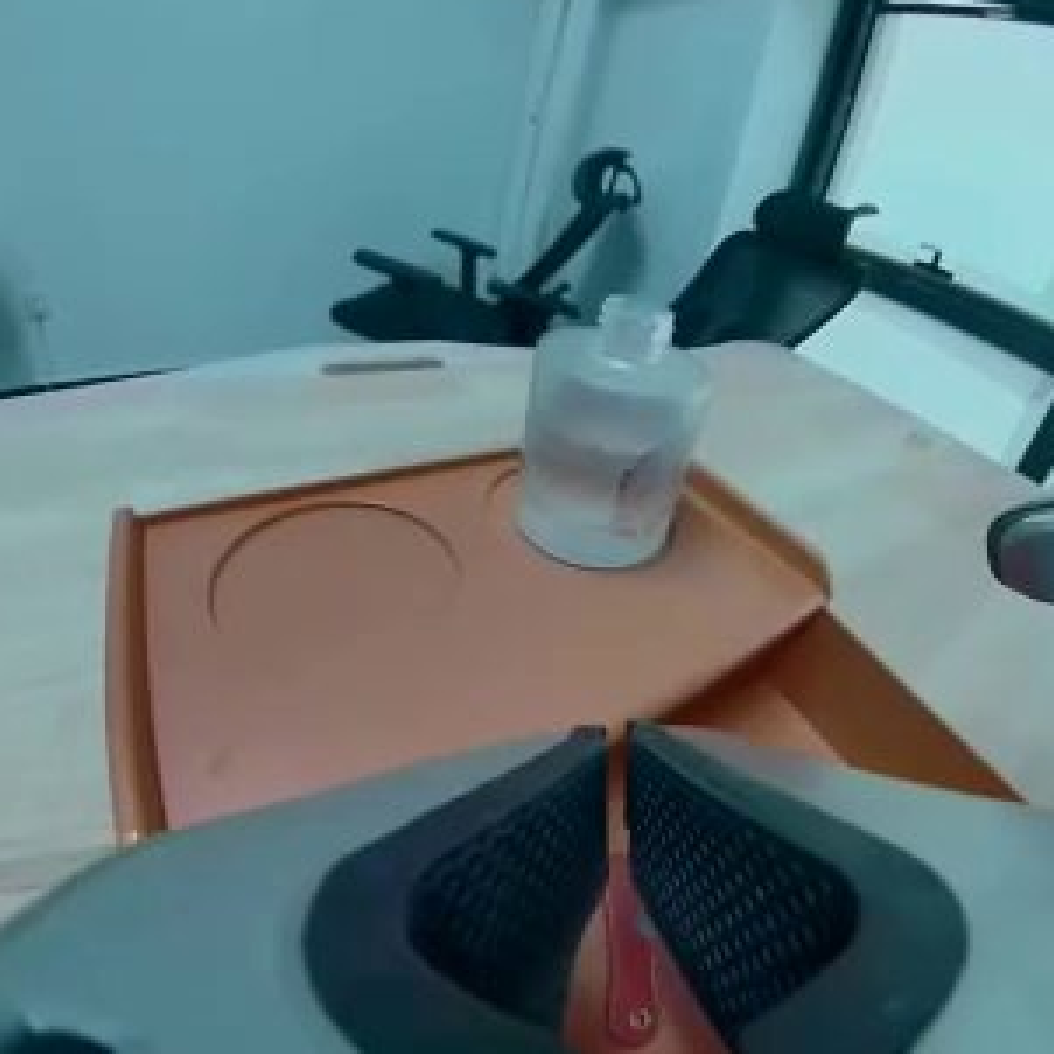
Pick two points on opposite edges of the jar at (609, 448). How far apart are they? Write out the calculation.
Physical span ~ 9.7 cm
Edges: (589, 569), (634, 300)
Span in pixels = sqrt((634 - 589)**2 + (569 - 300)**2) = 273 px
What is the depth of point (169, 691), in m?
0.11
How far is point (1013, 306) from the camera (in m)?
1.05
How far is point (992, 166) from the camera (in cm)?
101.5
